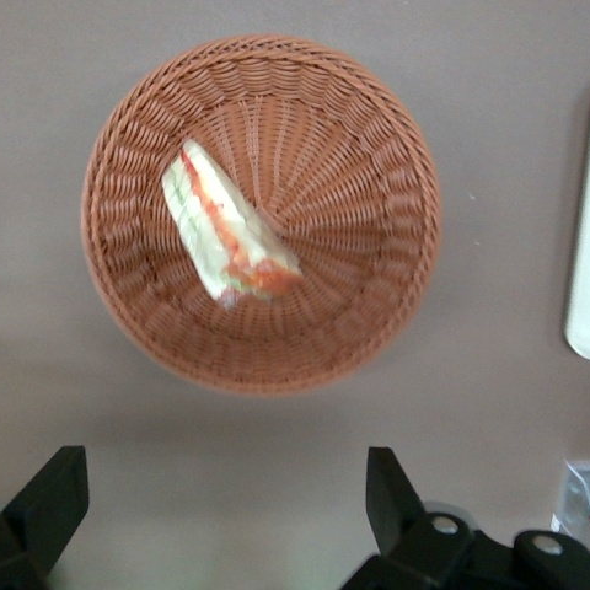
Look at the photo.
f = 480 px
the sandwich at (228, 237) horizontal side vs hand:
left
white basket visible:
no
